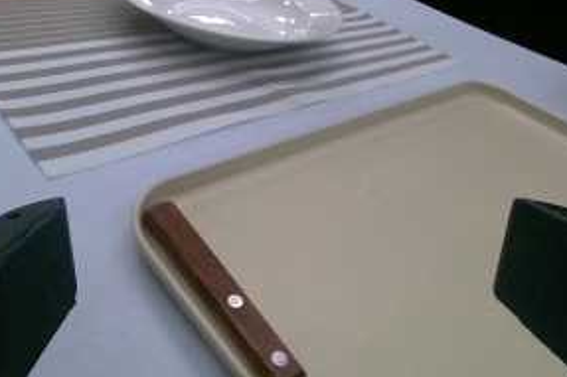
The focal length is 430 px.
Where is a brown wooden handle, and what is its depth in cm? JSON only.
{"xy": [275, 364], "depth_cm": 15.0}
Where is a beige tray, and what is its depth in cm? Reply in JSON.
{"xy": [348, 220], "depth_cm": 23.6}
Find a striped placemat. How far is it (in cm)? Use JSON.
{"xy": [107, 89], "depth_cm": 29.4}
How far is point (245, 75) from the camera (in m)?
0.349
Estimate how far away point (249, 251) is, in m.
0.206
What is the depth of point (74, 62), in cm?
31.3
